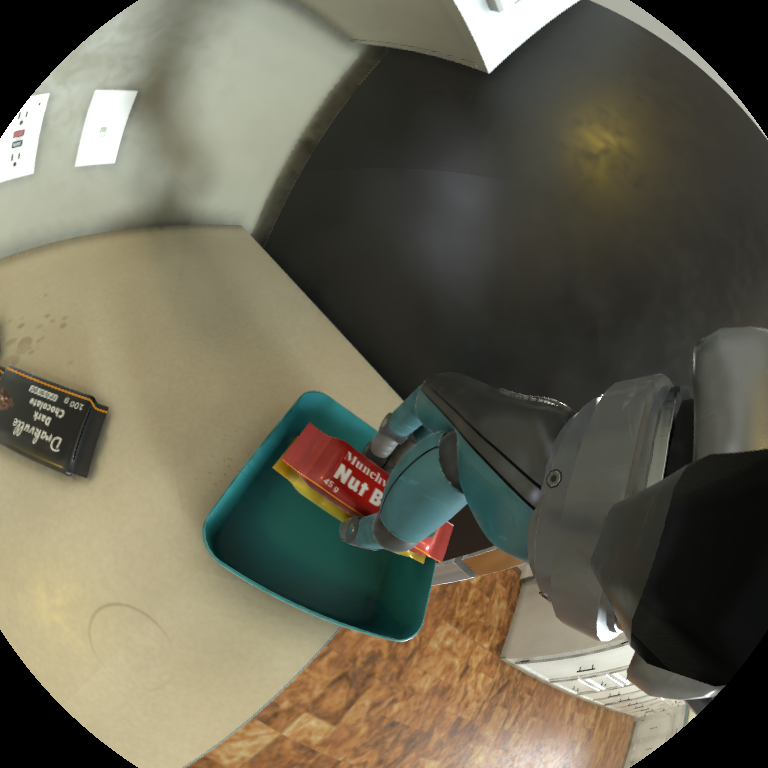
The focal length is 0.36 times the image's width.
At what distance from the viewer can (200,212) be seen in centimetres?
37.7

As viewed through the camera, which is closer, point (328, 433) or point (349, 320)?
point (328, 433)

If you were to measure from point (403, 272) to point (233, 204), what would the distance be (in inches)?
15.74

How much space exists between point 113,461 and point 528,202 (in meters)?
0.503

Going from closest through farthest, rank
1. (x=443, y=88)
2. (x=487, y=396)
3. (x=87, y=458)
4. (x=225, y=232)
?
(x=487, y=396)
(x=87, y=458)
(x=443, y=88)
(x=225, y=232)

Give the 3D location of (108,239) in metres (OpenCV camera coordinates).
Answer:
(-0.445, -0.233, 0.236)

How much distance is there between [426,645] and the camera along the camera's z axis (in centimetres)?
87.7

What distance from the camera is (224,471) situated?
20.2cm

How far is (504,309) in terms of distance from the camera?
1.049 ft

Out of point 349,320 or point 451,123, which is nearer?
point 451,123

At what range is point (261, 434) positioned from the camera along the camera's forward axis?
24.7 cm

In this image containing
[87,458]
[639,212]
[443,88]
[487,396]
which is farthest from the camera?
[443,88]

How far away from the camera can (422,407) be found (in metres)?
0.122

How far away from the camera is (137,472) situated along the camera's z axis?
0.150 metres

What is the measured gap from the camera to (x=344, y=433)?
0.251 metres

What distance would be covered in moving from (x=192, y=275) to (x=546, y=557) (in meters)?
0.458

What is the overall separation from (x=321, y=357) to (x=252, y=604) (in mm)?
304

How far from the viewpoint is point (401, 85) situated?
9.85 inches

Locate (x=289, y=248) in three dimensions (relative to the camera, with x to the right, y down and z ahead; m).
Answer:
(-0.183, -0.262, 0.465)

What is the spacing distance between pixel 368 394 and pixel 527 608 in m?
1.891

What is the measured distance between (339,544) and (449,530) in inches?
4.18

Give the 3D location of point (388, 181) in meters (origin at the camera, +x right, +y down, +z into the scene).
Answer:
(0.007, -0.301, 0.332)

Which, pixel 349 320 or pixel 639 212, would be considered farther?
pixel 349 320
